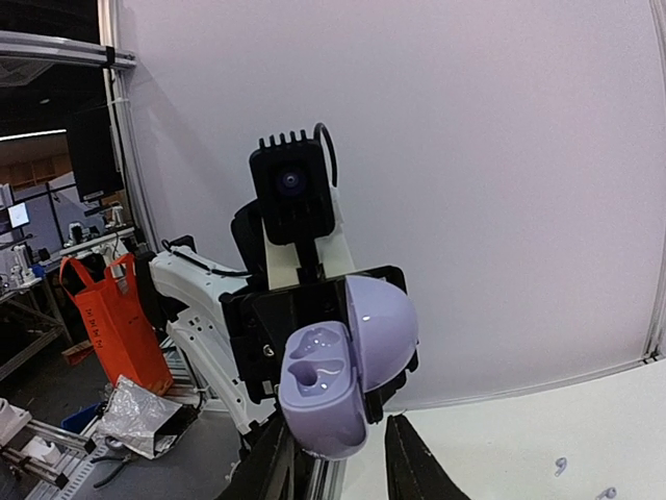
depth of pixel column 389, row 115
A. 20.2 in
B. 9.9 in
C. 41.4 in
A
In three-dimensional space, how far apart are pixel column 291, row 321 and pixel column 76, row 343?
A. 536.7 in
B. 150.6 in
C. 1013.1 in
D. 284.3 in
B
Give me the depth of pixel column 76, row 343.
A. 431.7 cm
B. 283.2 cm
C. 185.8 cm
B
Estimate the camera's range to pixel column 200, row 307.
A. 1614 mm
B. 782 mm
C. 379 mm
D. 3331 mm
C
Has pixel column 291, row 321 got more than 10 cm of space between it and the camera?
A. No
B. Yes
B
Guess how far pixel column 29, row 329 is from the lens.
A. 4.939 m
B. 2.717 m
B
